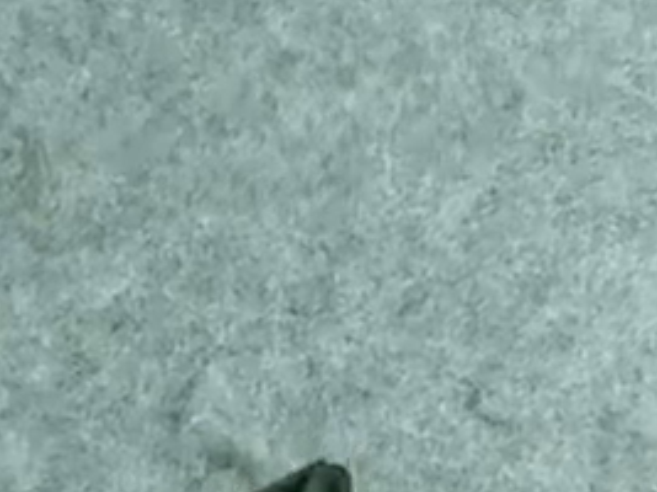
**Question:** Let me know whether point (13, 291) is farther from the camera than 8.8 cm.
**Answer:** yes

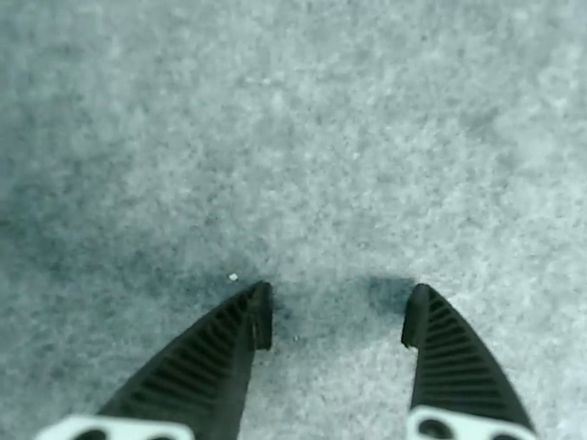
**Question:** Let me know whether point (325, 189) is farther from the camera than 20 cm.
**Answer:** no

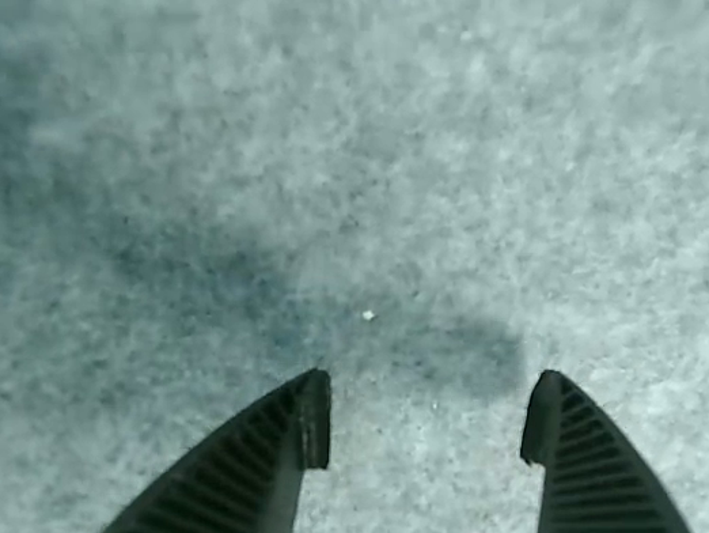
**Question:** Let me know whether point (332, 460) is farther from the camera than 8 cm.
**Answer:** yes

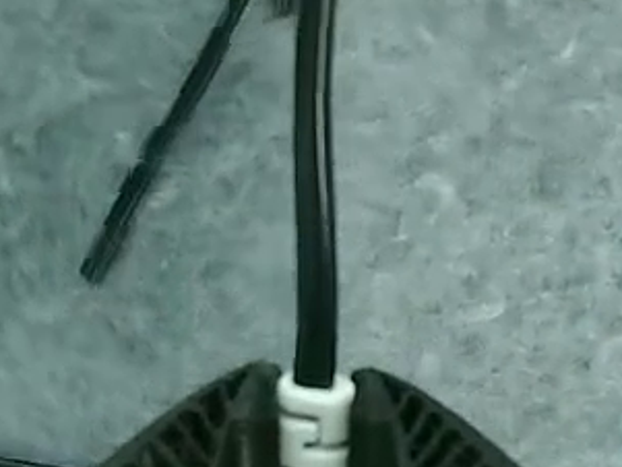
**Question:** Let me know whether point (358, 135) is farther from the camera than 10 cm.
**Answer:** yes

